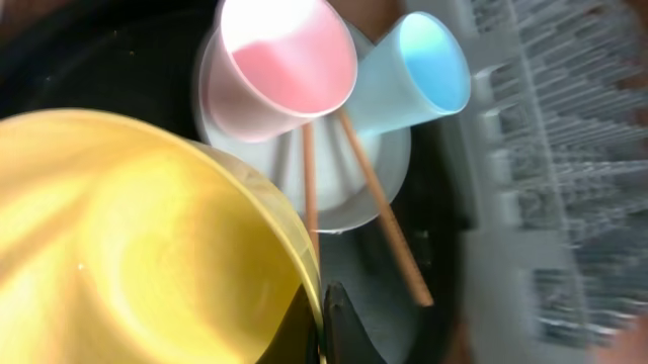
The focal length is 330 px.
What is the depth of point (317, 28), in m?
0.187
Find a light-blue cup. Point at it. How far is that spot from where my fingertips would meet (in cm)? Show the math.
Where the fingertips would meet: pixel (321, 299), depth ≈ 9.5 cm
Light-blue cup: pixel (412, 85), depth ≈ 21.1 cm
Forward = object depth - fingertip depth = 21.1 - 9.5 = 11.6 cm
Right of the fingertips ≈ 5.8 cm
Down from the fingertips ≈ -9.7 cm
Distance = sqrt(forward^2 + right^2 + down^2) = sqrt(11.6^2 + 5.8^2 + (-9.7)^2) = 16.2 cm
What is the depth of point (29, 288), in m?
0.108
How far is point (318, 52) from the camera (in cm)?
19.2
